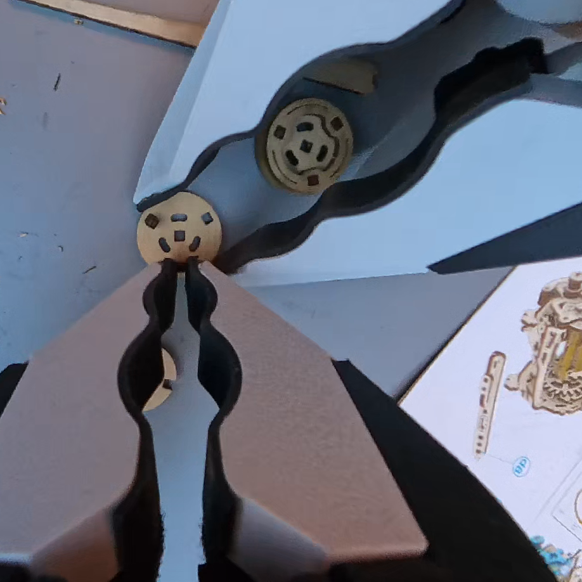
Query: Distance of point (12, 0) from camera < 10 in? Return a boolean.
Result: true
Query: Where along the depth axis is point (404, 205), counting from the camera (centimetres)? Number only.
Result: 11.6
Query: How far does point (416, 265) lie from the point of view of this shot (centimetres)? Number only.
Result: 12.4
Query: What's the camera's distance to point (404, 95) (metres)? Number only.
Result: 0.168
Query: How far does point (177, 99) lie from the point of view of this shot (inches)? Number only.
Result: 4.6
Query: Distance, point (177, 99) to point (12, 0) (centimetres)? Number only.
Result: 5.7
